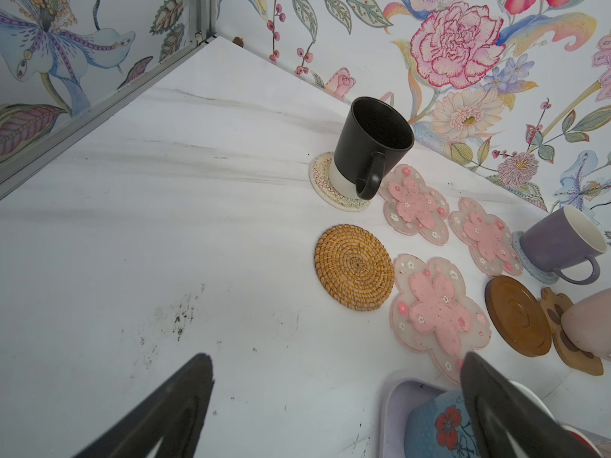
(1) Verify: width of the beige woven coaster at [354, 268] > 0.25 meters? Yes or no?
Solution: No.
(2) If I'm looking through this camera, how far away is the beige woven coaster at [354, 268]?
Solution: 0.315 meters.
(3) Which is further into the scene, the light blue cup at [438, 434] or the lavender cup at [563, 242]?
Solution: The lavender cup.
